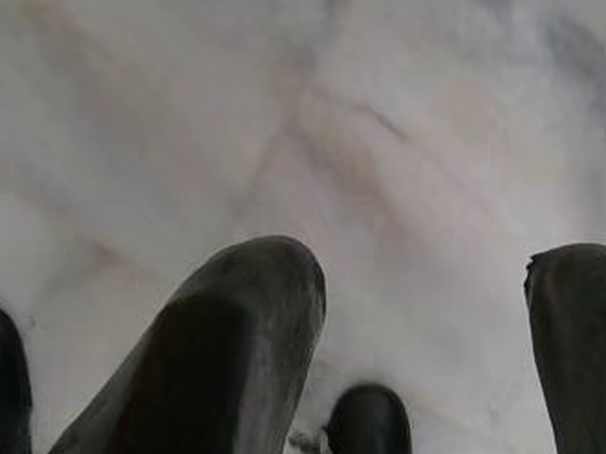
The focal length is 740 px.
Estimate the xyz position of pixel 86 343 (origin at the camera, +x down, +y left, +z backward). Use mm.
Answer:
(102, 187, -665)

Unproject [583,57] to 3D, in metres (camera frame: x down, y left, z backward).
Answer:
(-0.145, -0.241, -0.614)

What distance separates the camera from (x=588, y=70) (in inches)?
24.16

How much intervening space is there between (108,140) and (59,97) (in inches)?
2.29

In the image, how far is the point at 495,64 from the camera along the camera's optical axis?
62.3cm

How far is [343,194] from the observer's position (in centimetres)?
63.9

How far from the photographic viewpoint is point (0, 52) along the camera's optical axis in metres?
0.679

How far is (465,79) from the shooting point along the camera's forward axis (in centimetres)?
62.7

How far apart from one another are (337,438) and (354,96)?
11.43 inches

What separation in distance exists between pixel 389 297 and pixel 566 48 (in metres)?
0.263

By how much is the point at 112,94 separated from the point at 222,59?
0.102 m

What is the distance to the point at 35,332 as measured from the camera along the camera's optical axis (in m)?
0.671

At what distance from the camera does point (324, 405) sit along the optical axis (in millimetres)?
636

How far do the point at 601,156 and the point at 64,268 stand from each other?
476mm

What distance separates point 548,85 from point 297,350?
58.5 cm

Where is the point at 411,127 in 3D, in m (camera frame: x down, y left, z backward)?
(-0.085, -0.093, -0.632)

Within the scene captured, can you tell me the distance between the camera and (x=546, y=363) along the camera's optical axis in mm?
91

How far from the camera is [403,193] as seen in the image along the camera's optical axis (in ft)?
2.075
